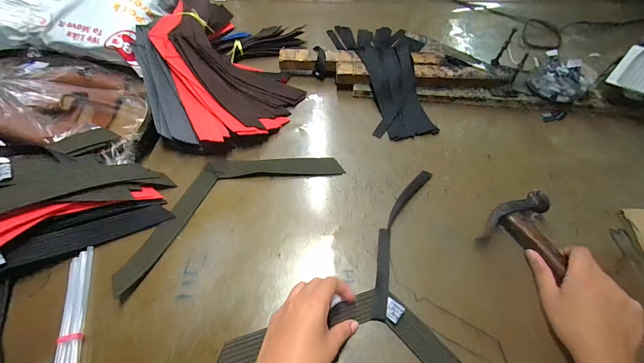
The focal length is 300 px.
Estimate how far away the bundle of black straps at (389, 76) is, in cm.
59.5
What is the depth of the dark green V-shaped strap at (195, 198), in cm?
43.4
